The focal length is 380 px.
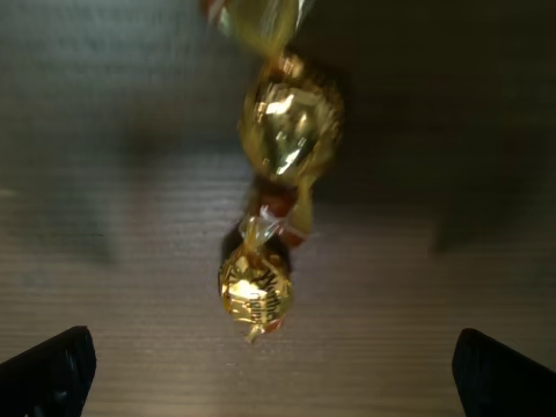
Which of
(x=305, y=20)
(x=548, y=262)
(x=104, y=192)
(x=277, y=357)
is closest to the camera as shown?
(x=305, y=20)

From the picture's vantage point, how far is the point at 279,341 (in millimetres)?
141

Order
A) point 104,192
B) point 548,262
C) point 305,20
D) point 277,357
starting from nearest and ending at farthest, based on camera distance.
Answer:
point 305,20
point 104,192
point 548,262
point 277,357

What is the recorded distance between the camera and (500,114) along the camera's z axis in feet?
0.311

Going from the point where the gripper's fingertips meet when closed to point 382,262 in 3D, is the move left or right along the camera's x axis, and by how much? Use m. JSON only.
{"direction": "right", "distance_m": 0.033}

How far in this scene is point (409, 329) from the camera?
141mm

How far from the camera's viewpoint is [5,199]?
10.1 cm

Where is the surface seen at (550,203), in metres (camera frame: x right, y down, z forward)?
(0.081, -0.002, 0.111)

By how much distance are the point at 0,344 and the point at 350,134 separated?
5.57 inches

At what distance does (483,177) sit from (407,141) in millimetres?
26

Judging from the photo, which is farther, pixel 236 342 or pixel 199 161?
pixel 236 342

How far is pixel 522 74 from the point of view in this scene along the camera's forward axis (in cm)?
9.0

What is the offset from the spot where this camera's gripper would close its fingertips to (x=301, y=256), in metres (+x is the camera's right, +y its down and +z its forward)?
(0.007, -0.016, 0.019)

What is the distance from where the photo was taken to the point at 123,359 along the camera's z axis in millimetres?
143

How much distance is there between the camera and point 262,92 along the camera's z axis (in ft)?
0.264

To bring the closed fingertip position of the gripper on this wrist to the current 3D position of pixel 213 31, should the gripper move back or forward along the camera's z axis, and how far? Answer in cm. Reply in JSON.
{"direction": "back", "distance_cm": 1.8}

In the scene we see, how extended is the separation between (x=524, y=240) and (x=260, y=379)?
11.0cm

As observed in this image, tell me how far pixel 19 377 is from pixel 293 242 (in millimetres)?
63

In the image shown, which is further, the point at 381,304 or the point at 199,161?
the point at 381,304

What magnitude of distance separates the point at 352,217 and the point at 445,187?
1.06 inches

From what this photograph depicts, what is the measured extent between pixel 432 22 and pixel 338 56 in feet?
0.069

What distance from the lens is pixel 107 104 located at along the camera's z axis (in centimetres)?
8.9

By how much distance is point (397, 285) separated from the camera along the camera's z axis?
0.128 meters

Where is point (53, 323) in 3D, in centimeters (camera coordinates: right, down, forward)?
(-7.8, 4.0, 13.0)

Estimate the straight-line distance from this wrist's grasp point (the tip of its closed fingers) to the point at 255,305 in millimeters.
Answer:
10

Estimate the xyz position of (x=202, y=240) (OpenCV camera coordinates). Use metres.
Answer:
(-0.022, 0.009, 0.112)

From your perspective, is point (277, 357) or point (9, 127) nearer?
point (9, 127)
